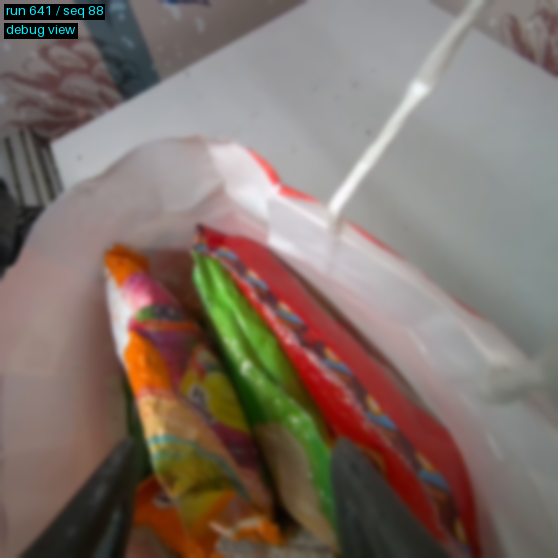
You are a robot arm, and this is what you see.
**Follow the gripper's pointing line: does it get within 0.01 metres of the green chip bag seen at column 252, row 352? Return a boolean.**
False

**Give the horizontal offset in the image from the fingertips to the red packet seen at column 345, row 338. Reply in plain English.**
The lateral offset of the red packet seen at column 345, row 338 from the gripper fingertips is 0.063 metres to the right.

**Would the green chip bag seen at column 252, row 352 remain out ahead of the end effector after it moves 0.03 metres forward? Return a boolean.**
True

